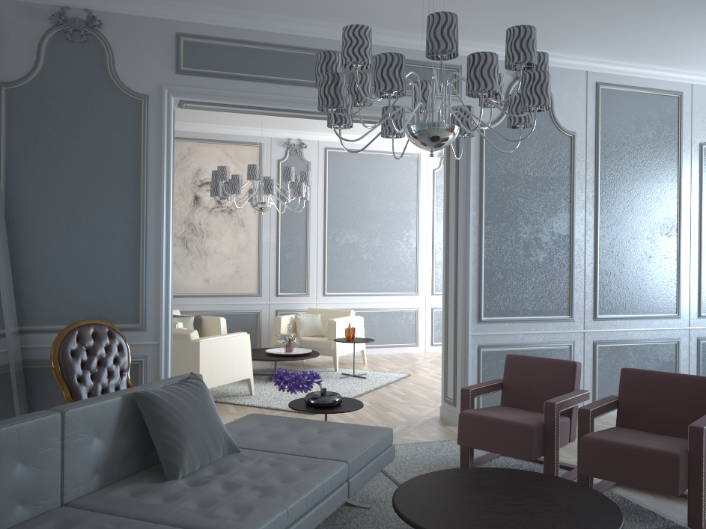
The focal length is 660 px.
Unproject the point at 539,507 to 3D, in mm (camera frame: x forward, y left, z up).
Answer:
(2550, -717, -935)

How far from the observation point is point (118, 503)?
220 cm

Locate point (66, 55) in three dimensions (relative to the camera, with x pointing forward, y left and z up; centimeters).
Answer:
(392, 169, 123)

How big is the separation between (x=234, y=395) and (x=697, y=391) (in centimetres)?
371

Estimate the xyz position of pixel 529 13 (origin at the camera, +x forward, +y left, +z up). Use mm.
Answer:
(4145, -1109, 1574)

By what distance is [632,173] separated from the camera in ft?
17.1

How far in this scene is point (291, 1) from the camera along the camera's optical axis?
13.2ft

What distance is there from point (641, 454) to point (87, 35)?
3.76 meters

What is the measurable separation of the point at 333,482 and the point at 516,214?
2.93m

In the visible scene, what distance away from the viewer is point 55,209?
3912 mm

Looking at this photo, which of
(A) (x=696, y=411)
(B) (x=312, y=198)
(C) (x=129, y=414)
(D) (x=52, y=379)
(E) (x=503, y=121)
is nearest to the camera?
(C) (x=129, y=414)

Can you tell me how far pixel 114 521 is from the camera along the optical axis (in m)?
2.05

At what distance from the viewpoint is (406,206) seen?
8.55 m

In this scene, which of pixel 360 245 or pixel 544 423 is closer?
pixel 544 423

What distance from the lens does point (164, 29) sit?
13.4 feet

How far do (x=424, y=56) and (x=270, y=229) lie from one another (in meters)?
3.82

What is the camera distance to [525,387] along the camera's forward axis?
389 centimetres

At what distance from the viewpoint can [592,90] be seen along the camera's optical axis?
5085 mm

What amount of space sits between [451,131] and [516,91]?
0.33 metres

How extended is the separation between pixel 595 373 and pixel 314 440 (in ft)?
9.59

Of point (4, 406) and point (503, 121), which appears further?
point (503, 121)

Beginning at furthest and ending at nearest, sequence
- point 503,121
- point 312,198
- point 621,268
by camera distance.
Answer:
point 312,198 > point 621,268 > point 503,121

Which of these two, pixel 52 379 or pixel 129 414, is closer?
pixel 129 414
